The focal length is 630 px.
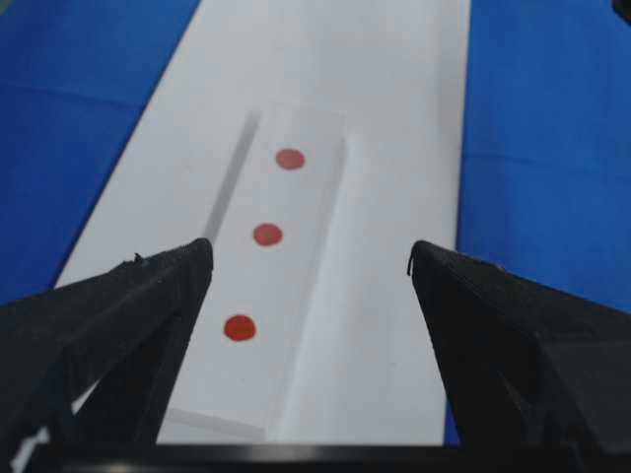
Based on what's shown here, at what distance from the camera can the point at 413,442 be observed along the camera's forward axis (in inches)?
12.33

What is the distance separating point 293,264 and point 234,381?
0.076 meters

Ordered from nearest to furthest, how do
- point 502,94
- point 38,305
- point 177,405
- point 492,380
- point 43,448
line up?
point 43,448
point 38,305
point 492,380
point 177,405
point 502,94

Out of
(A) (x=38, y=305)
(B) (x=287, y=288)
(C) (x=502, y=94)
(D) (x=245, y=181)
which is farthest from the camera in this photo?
(C) (x=502, y=94)

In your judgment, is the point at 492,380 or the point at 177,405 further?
the point at 177,405

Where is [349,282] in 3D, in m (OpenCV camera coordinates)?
(0.026, 0.029, 0.369)

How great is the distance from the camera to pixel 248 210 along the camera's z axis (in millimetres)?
374

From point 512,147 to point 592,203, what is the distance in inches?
2.65

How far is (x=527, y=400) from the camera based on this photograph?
9.3 cm

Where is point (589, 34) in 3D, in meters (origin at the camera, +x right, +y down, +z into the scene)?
(0.245, -0.171, 0.537)

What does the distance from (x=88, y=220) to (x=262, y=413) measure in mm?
178

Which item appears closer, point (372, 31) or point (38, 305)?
point (38, 305)

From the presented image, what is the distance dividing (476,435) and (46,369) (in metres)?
0.080

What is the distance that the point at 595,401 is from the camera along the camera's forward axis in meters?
0.087

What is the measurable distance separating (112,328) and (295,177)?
0.956 ft

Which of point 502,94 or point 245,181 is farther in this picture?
point 502,94

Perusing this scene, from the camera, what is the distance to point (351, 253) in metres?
0.381

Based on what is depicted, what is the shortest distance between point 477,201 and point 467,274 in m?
0.301

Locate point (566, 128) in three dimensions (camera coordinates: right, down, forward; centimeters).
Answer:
(19.4, -7.8, 46.3)

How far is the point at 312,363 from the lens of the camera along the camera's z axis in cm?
33.6

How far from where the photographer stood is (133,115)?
0.453 meters

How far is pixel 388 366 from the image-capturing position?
33.7 cm

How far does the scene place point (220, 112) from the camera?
45.5 centimetres
